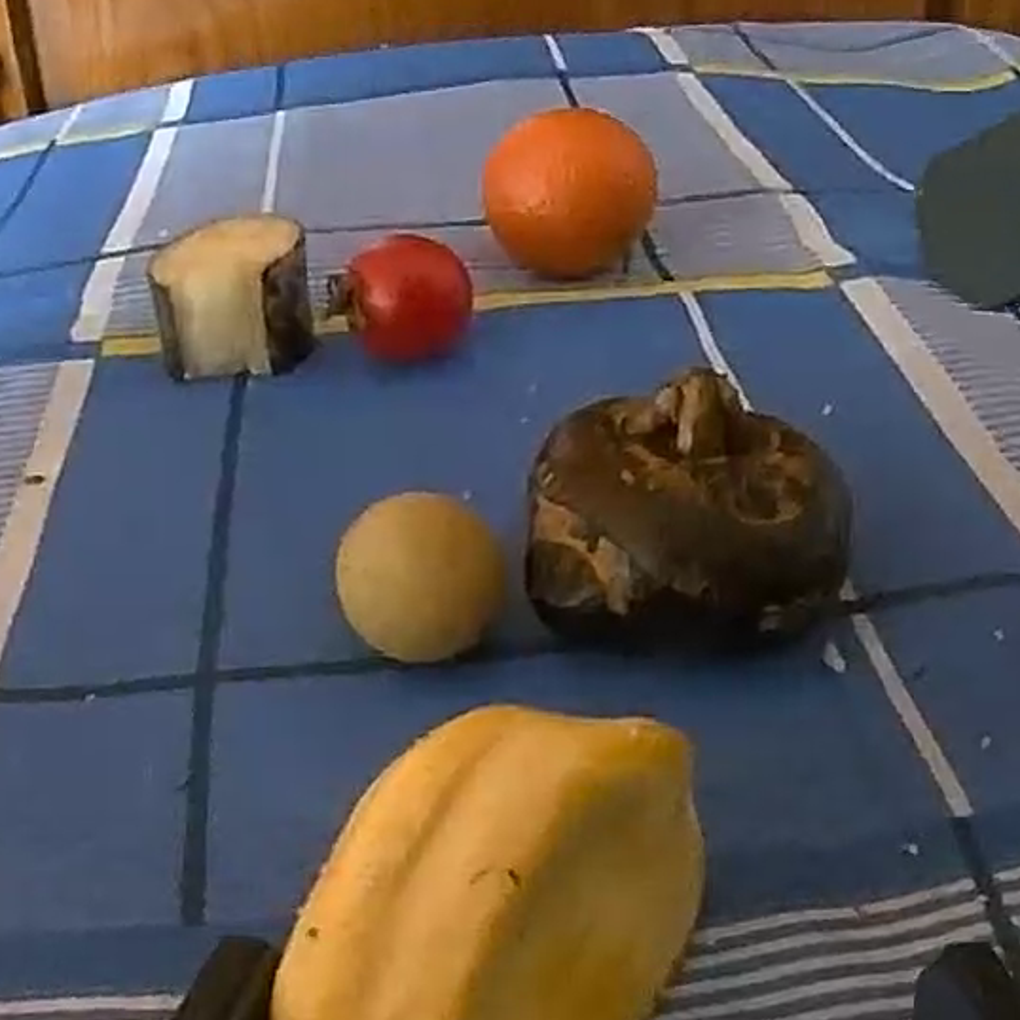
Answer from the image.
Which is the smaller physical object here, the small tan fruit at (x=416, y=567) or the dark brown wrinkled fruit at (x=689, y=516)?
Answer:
The small tan fruit.
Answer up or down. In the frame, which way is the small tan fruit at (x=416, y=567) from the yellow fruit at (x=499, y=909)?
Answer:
Up.
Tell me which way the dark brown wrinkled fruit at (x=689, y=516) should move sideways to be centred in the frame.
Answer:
Left.
